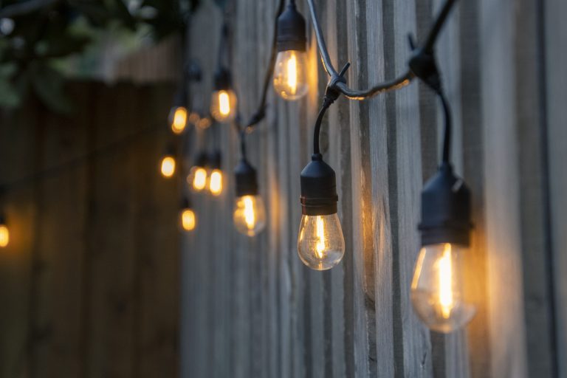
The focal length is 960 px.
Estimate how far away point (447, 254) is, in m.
0.705
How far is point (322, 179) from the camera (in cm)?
94.0
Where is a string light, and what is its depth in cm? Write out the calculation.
Location: (248, 201)
Endpoints: (244, 158), (252, 235)
Apparent span = √((252 - 244)² + (235 - 158)²) = 77 px
True span ≈ 11.3 cm
Depth = focal length × true span / apparent span = 960 × 11.3 / 77 = 140.9 cm
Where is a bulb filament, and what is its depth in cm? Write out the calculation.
Location: (446, 282)
Endpoints: (445, 244), (446, 318)
Apparent span = √((446 - 445)² + (318 - 244)²) = 74 px
True span ≈ 5.5 cm
Depth = focal length × true span / apparent span = 960 × 5.5 / 74 = 71.4 cm
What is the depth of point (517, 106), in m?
0.696
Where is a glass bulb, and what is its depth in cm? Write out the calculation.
Location: (441, 288)
Endpoints: (435, 244), (445, 332)
Apparent span = √((445 - 435)² + (332 - 244)²) = 89 px
True span ≈ 6.5 cm
Depth = focal length × true span / apparent span = 960 × 6.5 / 89 = 70.1 cm
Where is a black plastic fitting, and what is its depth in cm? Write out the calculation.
Location: (445, 209)
Endpoints: (445, 162), (445, 242)
Apparent span = 242 - 162 = 80 px
True span ≈ 5.7 cm
Depth = focal length × true span / apparent span = 960 × 5.7 / 80 = 68.4 cm
